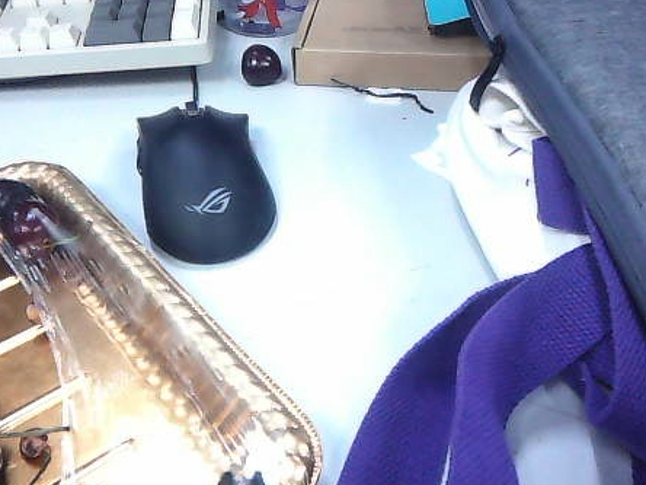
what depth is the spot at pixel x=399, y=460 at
21.8 cm.
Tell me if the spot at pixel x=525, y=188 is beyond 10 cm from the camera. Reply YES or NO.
YES.
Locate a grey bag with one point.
x=643, y=155
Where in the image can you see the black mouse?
x=204, y=181
